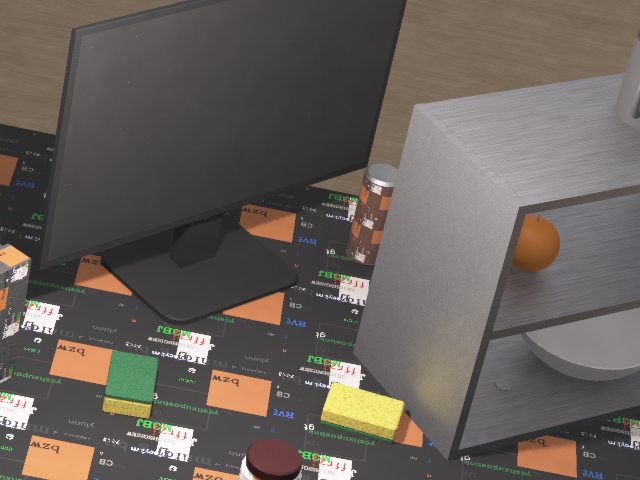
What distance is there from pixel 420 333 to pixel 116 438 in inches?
15.30

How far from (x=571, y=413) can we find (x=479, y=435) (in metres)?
0.141

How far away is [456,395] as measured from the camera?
288.3 cm

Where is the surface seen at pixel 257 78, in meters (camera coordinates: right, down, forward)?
(-0.077, -0.200, 3.007)

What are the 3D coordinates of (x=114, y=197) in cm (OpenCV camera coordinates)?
(-24.9, -5.2, 294.8)

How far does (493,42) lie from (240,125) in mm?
2275

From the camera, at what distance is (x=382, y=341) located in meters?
3.003

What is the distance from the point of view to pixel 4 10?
495.6 centimetres

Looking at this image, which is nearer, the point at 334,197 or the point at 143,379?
the point at 143,379

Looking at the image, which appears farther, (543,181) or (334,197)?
(334,197)

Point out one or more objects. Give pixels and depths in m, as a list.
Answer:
- can [371,213]: 3.183 m
- monitor [208,138]: 3.007 m

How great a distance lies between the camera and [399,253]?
293.9cm

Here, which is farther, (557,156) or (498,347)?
(498,347)

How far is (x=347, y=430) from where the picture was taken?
2.927 m

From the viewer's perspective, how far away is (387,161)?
187.18 inches

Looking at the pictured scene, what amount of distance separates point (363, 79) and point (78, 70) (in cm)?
49.9

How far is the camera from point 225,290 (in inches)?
122.34

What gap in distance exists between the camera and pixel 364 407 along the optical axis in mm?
2935
